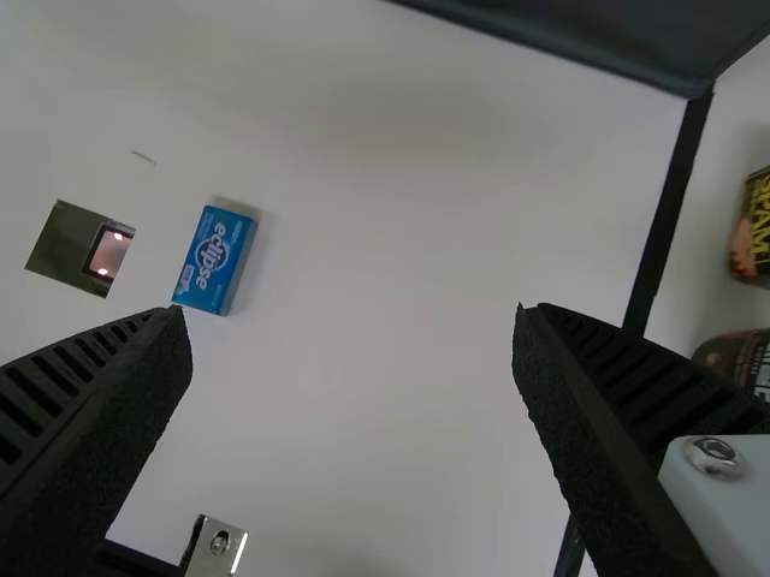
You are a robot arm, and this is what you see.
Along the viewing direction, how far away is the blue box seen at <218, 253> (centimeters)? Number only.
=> 34.8
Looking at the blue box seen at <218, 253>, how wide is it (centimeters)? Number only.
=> 4.0
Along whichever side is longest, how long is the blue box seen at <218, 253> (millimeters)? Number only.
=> 75
